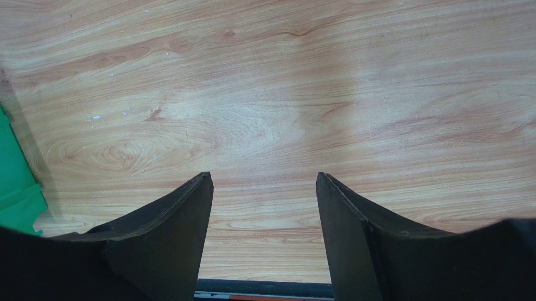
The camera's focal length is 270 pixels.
Does the green plastic bin at (23, 204) lie closer than 69 cm to the tips of the claw? Return a boolean. true
